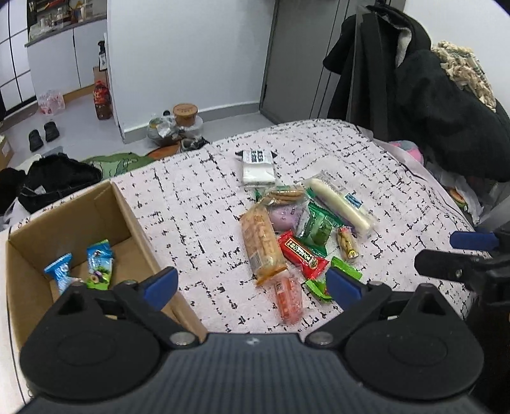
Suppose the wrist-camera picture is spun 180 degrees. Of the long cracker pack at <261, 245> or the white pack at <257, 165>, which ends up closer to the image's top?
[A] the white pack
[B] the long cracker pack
[B] the long cracker pack
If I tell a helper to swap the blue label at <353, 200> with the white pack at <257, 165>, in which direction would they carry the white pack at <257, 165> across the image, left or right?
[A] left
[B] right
[B] right
